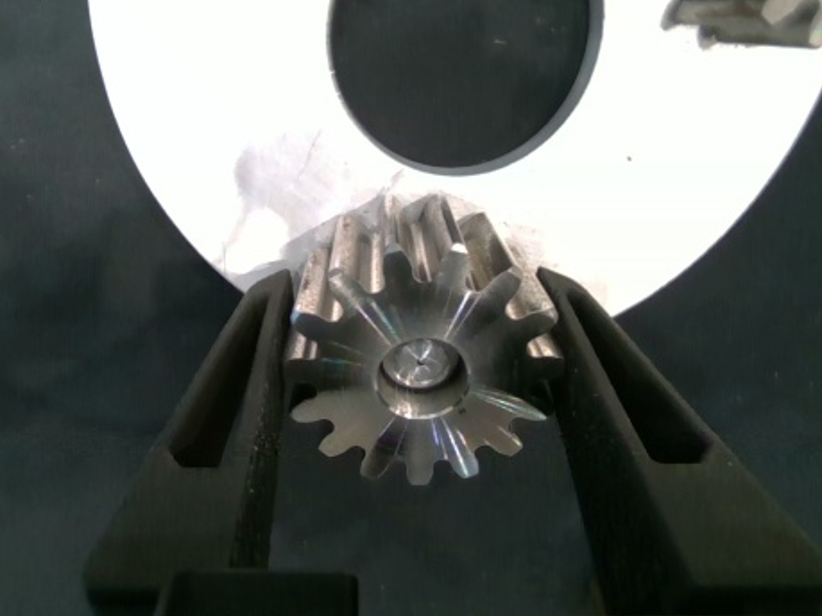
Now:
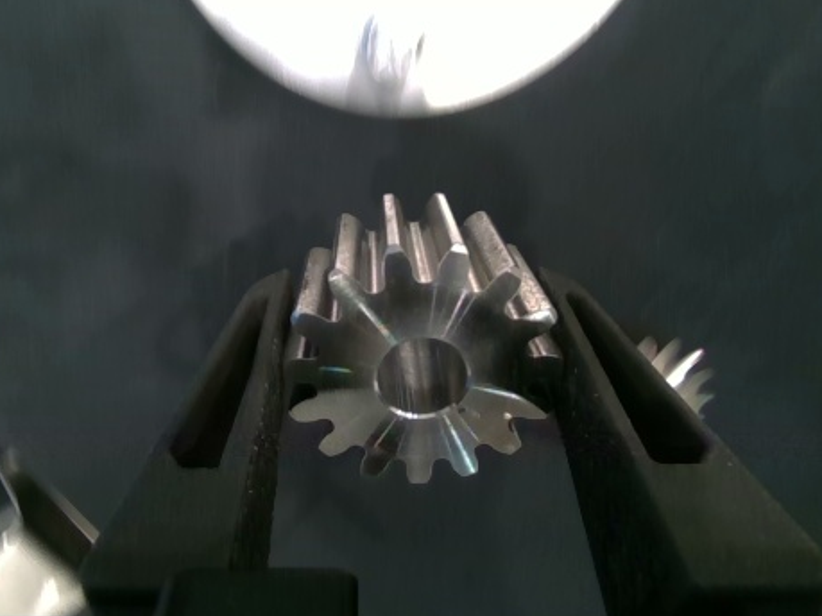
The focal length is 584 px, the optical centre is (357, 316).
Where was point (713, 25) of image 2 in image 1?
[806, 265]
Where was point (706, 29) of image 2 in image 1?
[797, 269]
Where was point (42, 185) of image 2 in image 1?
[24, 411]
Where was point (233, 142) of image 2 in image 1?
hidden
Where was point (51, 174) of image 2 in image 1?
[34, 401]
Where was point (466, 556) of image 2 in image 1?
out of view
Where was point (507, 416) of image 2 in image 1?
on the gripper
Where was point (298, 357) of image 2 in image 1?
on the gripper
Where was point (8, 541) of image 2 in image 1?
out of view
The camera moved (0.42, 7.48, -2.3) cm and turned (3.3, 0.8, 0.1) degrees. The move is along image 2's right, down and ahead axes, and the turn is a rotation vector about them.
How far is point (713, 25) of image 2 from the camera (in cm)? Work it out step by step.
Same point in image 1: (806, 265)
Lens distortion: small
Corrected for the turn = (806, 265) rotated by (-3.3, -0.8, -0.1) degrees = (792, 298)
Parallax in y = 298 - 25 = 273 px
Pixels from centre = 298 - 316 = -18 px
Depth = (focal length × move down - pixels from centre × move ahead) / parallax = (584 × 7.48 - (-18) × (-2.3)) / 273 = (4368.32 - 41.4) / 273 = 4326.92 / 273 = 15.8 cm
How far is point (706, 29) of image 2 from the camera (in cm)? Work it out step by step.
Same point in image 1: (797, 269)
Lens distortion: small
Corrected for the turn = (797, 269) rotated by (-3.3, -0.8, -0.1) degrees = (783, 302)
Parallax in y = 302 - 29 = 273 px
Pixels from centre = 302 - 316 = -14 px
Depth = (focal length × move down - pixels from centre × move ahead) / parallax = (584 × 7.48 - (-14) × (-2.3)) / 273 = (4368.32 - 32.2) / 273 = 4336.12 / 273 = 15.9 cm
